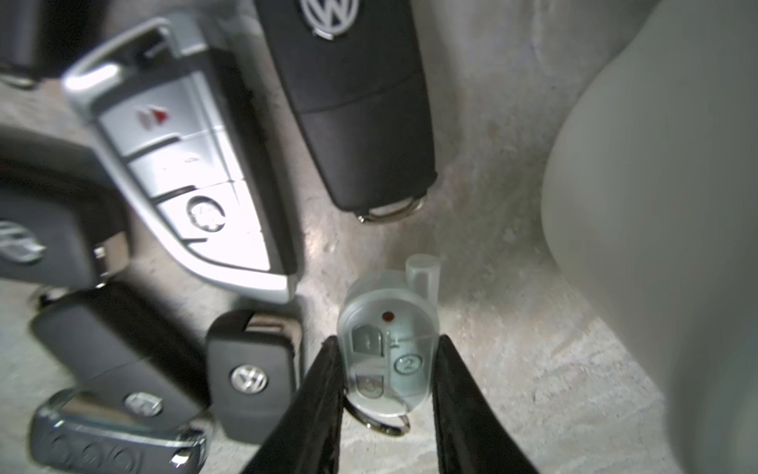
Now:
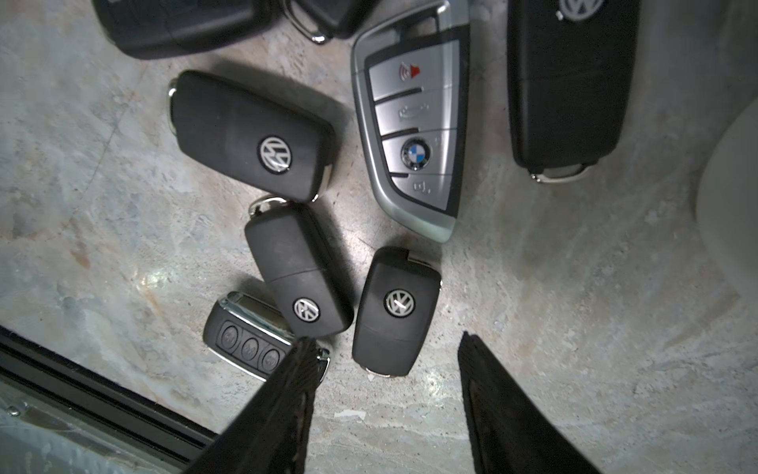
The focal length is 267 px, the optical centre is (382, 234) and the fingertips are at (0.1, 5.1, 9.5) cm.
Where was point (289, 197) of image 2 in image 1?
[67, 285]
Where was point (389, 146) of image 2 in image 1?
[168, 210]
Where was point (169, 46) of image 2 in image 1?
out of view
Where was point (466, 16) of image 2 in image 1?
[199, 39]
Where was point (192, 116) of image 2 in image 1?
out of view
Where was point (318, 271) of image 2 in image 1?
[142, 361]
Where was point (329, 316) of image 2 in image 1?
[175, 404]
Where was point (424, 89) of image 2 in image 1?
[184, 136]
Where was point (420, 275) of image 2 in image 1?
[264, 344]
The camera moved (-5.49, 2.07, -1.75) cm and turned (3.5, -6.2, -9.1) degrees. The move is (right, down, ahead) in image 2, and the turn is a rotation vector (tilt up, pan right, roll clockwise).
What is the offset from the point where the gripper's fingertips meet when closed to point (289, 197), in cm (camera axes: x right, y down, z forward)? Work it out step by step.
In image 1: (67, 285)
Lens distortion: small
With the camera's turn undone = (67, 285) rotated by (-3.5, 6.2, 9.1) degrees = (122, 252)
Shift in x = 122 - 289 = -167 px
Pixels from centre = 122 - 382 = -260 px
Depth = (focal length * move right - pixels from centre * move ahead) / shift = (267 * (-5.49) - (-260) * (-1.75)) / (-167) = (-1465.83 - 455) / (-167) = -1920.83 / (-167) = 11.5 cm
Right of the camera = (x - centre x) * depth / focal length = (289 - 382) * 11.5 / 267 = -4.0 cm
Down from the camera = (y - centre y) * depth / focal length = (197 - 234) * 11.5 / 267 = -1.6 cm
From the fingertips = (right, down, depth) - fingertips = (-4.0, -1.6, 11.5) - (0.1, 5.1, 9.5) = (-4.1, -6.7, 2.0) cm
Between the fingers? no
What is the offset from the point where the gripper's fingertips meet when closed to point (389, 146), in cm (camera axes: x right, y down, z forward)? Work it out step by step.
In image 1: (168, 210)
Lens distortion: small
With the camera's turn undone = (168, 210) rotated by (-3.5, 6.2, 9.1) degrees = (218, 199)
Shift in x = 218 - 389 = -171 px
Pixels from centre = 218 - 382 = -164 px
Depth = (focal length * move right - pixels from centre * move ahead) / shift = (267 * (-5.49) - (-164) * (-1.75)) / (-171) = (-1465.83 - 287) / (-171) = -1752.83 / (-171) = 10.3 cm
Right of the camera ≈ 0.3 cm
Down from the camera ≈ -3.2 cm
From the fingertips = (right, down, depth) - fingertips = (0.3, -3.2, 10.3) - (0.1, 5.1, 9.5) = (0.2, -8.3, 0.8) cm
Between the fingers? no
